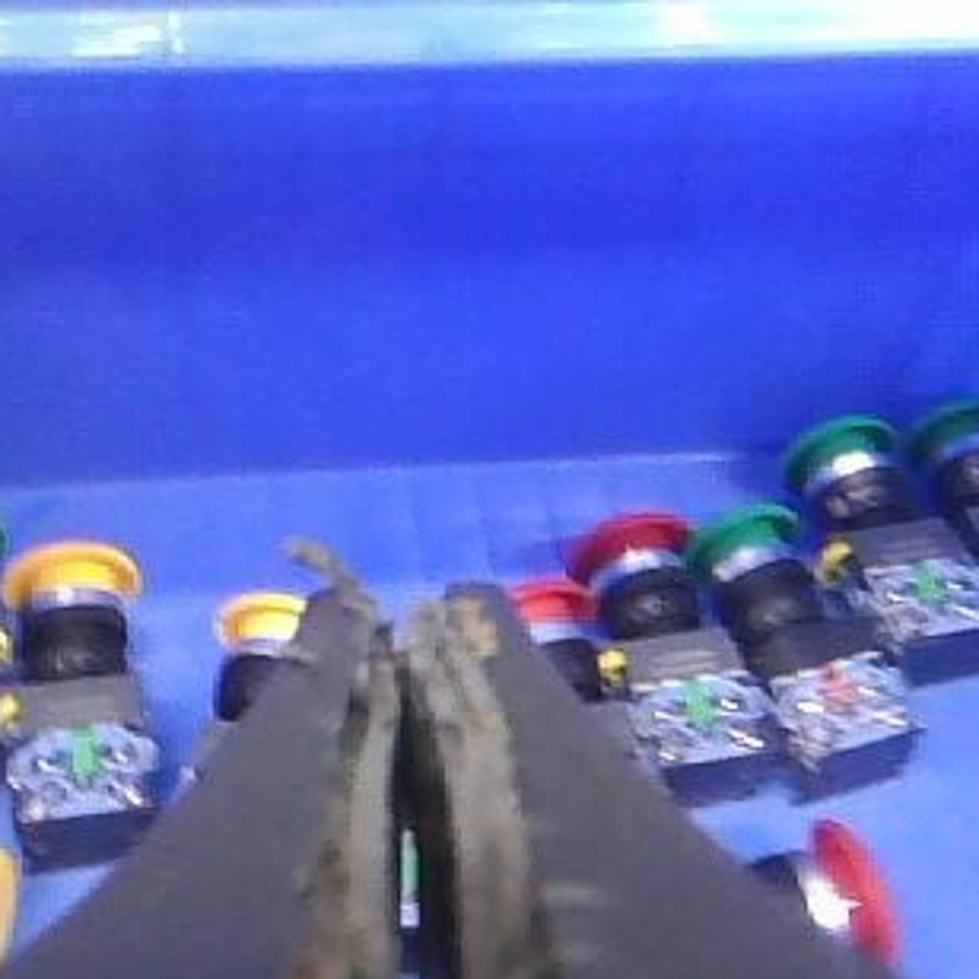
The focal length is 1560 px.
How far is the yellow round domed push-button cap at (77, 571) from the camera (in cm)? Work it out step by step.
Actual span ≈ 3.7 cm
Edge pixels: (3, 578), (139, 566)
Span in pixels = √((139 − 3)² + (578 − 566)²) = 137 px
Depth = focal length × actual span / span in pixels = 1560 × 3.7 / 137 = 42.1 cm
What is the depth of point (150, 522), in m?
0.48
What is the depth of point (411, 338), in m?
0.46
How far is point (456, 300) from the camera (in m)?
0.45
